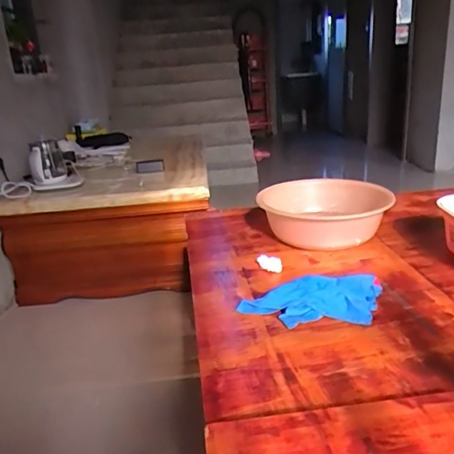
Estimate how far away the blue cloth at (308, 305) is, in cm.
80.7
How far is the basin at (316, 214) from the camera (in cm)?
111.6
